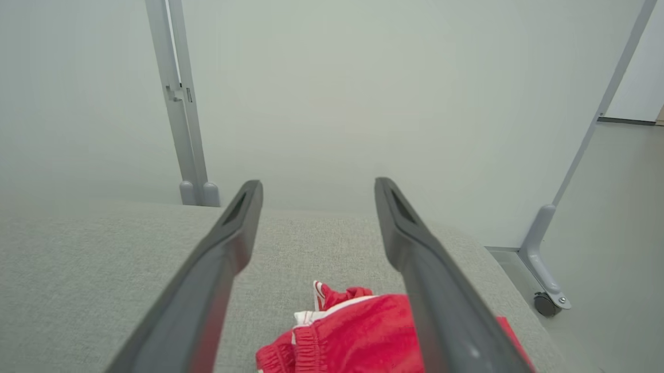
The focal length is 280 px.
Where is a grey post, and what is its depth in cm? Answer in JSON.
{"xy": [176, 92], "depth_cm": 69.0}
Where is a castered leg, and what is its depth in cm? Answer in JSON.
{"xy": [544, 303], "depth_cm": 71.8}
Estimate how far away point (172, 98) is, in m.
0.698
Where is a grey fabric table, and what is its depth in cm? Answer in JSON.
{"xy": [57, 258], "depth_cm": 35.4}
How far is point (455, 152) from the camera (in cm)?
70.2
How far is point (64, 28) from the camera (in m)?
0.639
